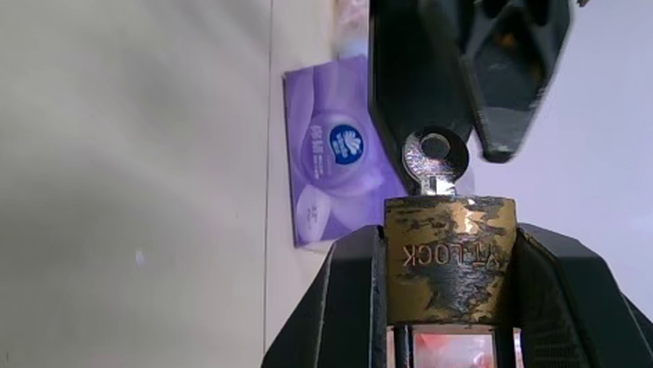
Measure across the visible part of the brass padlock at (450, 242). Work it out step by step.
Real size: about 2.2 cm
Edges: (450, 196), (450, 329)
Apparent size = 329 - 196 = 133 px
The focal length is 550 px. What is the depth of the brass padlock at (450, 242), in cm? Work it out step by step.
Distance from the camera = focal length * real size / apparent size = 550 * 2.2 / 133 = 9.1 cm
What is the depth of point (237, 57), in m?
0.337
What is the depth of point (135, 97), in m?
0.235
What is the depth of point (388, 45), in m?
0.128
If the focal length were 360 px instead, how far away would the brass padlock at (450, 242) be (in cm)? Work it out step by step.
Distance from the camera = focal length * real size / apparent size = 360 * 2.2 / 133 = 6.0 cm
